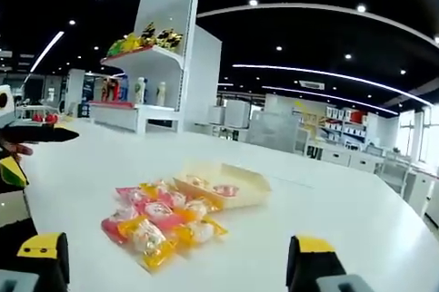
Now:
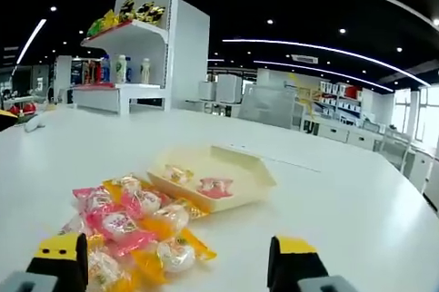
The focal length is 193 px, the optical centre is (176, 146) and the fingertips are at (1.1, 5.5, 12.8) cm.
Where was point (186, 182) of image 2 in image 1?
[204, 187]
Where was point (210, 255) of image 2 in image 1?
[223, 231]
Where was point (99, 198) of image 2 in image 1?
[139, 193]
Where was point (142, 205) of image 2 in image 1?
[173, 199]
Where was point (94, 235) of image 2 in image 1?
[141, 215]
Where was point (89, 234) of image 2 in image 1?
[137, 215]
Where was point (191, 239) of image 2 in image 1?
[210, 221]
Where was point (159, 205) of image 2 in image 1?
[185, 201]
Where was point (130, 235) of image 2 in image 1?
[167, 217]
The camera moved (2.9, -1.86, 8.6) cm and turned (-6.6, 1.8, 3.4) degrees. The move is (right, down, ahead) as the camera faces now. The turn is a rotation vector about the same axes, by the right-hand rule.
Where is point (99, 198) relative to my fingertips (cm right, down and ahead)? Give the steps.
Match in image 1: (139, 193)
Lens distortion: too large to triangulate
Depth: about 21.6 cm
Right of the camera: about -9.4 cm
Down from the camera: about 6.3 cm
From the fingertips = (right, down, depth) - fingertips = (-9.4, 6.3, 21.6) - (1.1, 5.5, 12.8) = (-10.5, 0.8, 8.8) cm
Between the fingers? no
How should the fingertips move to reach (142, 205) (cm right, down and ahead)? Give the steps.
Match in image 1: (173, 199)
Lens distortion: small
Without the rotation = (173, 199) rotated by (6.6, -1.8, -3.4) degrees = (170, 176)
Disparity in y = 176 - 205 = -29 px
Pixels from centre = 176 - 146 = 30 px
Depth = (focal length * move down - pixels from centre * move ahead) / disparity = (193 * (-1.86) - 30 * 8.6) / (-29) = (-358.98 - 258) / (-29) = -616.98 / (-29) = 21.3 cm
Right of the camera: about -4.0 cm
Down from the camera: about 6.8 cm
From the fingertips = (right, down, depth) - fingertips = (-4.0, 6.8, 21.3) - (1.1, 5.5, 12.8) = (-5.1, 1.3, 8.5) cm
Between the fingers? no
